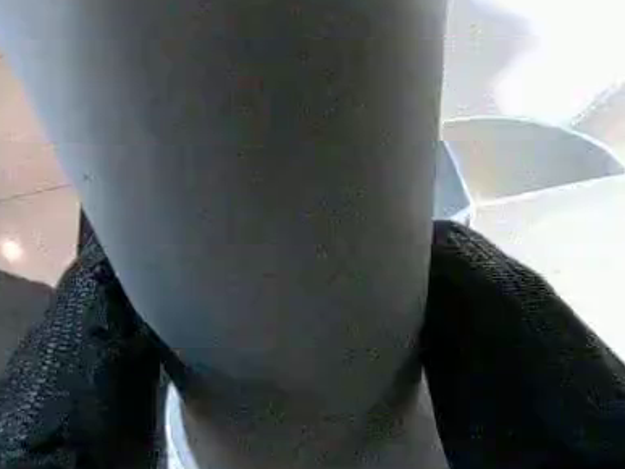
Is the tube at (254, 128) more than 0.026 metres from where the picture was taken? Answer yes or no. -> yes
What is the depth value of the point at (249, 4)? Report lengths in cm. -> 4.9 centimetres
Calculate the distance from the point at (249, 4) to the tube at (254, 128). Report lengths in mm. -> 11 millimetres
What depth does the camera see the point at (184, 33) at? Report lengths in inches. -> 2.0 inches
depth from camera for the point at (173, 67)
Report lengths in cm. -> 5.2 centimetres
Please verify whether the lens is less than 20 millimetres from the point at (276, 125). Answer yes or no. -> no
